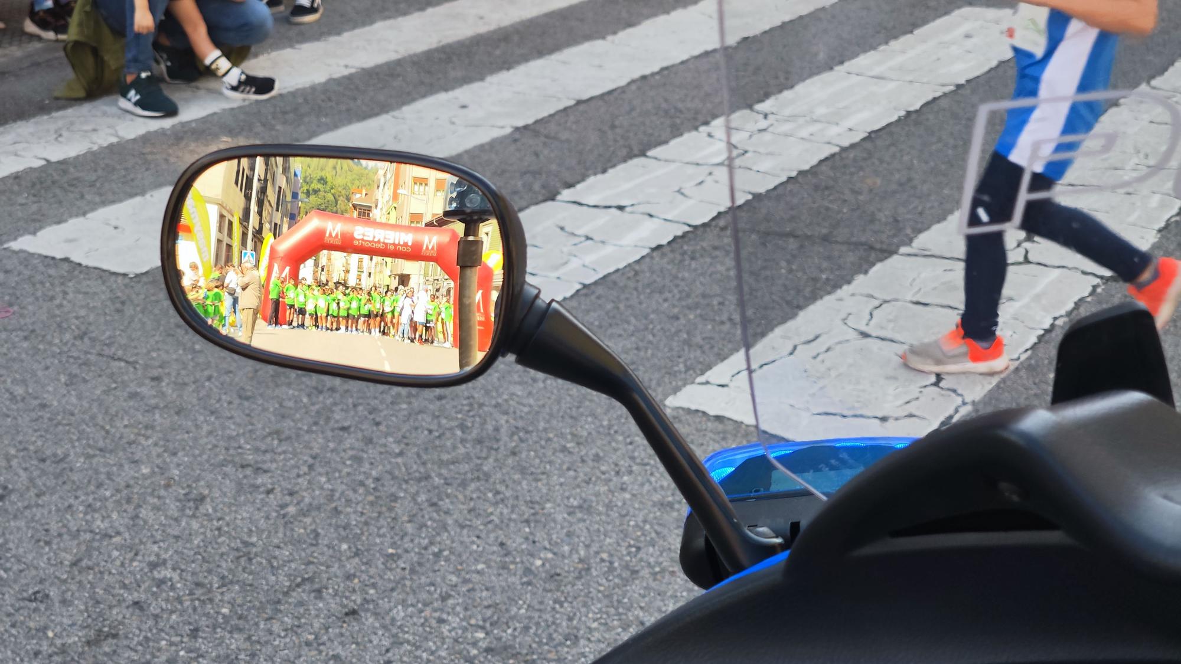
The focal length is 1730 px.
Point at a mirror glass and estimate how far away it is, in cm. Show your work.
Pixel: (342, 262)
Edge pixels: (177, 234), (498, 288)
Span in the image = √((498 - 177)² + (288 - 234)²) = 326 px
True span ≈ 14.6 cm
Depth = focal length · true span / span in the image = 1730 · 14.6 / 326 = 77.5 cm
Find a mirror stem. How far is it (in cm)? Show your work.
Pixel: (622, 385)
Edge pixels: (523, 293), (764, 558)
Span in the image = √((764 - 523)² + (558 - 293)²) = 358 px
True span ≈ 15.7 cm
Depth = focal length · true span / span in the image = 1730 · 15.7 / 358 = 75.9 cm
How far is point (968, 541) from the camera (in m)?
0.588
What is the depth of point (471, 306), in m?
0.759
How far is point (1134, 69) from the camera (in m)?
0.603
